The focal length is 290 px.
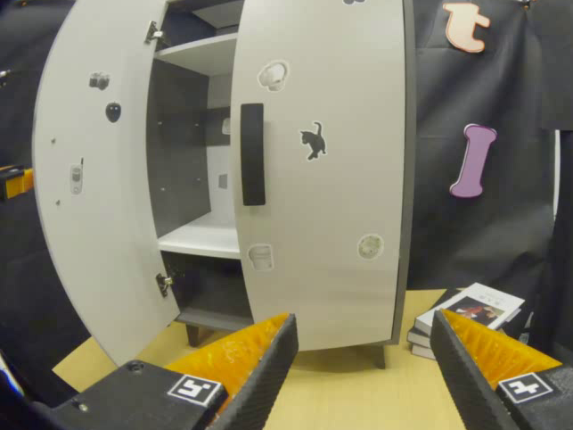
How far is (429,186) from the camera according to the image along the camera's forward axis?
0.865 meters

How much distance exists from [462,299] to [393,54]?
66.8 centimetres

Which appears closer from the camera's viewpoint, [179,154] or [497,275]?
[179,154]

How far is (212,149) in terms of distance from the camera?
74.6 centimetres

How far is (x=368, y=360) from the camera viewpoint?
2.003ft

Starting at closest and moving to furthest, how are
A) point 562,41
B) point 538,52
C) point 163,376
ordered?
point 163,376
point 562,41
point 538,52

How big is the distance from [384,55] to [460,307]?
65.8 centimetres

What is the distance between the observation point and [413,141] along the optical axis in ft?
1.231

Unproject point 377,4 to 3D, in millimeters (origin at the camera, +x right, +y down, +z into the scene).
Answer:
(112, -368, 309)

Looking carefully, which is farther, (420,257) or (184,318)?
(420,257)

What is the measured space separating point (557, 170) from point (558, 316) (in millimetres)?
637

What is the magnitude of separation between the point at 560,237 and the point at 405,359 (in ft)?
2.414

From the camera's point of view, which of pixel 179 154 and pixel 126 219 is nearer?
pixel 126 219

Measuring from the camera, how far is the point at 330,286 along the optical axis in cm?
45.1

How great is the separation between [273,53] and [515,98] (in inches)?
35.43

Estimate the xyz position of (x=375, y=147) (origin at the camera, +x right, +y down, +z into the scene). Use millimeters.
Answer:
(123, -109, 380)

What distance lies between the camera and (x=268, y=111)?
38.0 cm

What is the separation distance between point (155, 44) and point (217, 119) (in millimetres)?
316

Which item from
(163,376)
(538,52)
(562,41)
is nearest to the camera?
(163,376)

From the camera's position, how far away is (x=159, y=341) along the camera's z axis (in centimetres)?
68.1

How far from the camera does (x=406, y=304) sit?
2.767ft

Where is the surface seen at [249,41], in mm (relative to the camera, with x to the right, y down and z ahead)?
(-72, -284, 348)

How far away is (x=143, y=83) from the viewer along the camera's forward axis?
44.4 cm
